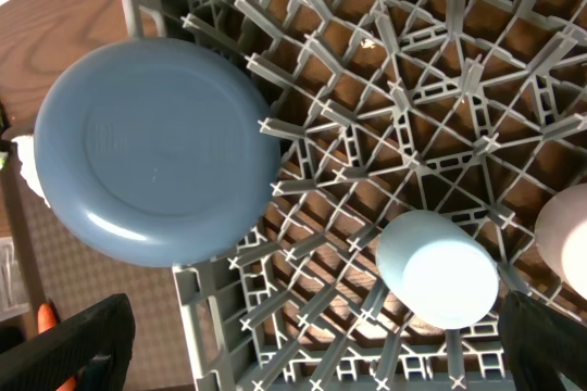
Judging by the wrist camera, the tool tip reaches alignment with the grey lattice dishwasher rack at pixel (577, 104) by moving up.
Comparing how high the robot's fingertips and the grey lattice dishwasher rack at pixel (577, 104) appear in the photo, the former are lower.
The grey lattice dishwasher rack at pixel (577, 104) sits 11 inches from the camera.
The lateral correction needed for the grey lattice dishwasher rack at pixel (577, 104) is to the right.
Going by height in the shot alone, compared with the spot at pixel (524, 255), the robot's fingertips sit lower.
